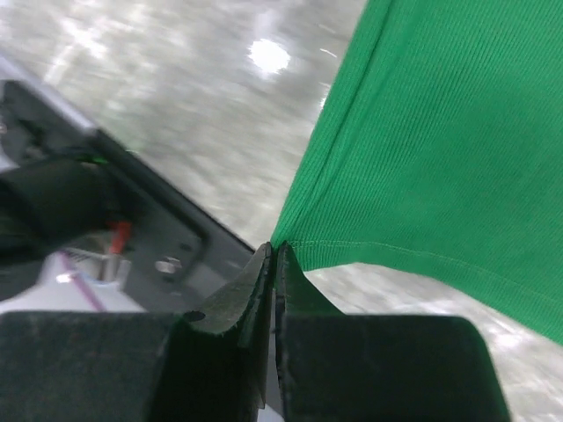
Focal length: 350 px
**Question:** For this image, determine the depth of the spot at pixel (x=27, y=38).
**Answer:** Roughly 24.3cm.

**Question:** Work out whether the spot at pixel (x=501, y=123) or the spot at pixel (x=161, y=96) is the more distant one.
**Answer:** The spot at pixel (x=161, y=96), I'd say.

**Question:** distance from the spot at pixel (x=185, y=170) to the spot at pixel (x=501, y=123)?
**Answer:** Around 18.6cm, point to point.

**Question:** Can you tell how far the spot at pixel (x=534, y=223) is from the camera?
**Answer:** Looks like 16.1cm.

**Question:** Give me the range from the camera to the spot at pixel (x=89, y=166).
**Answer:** Looks like 24.4cm.

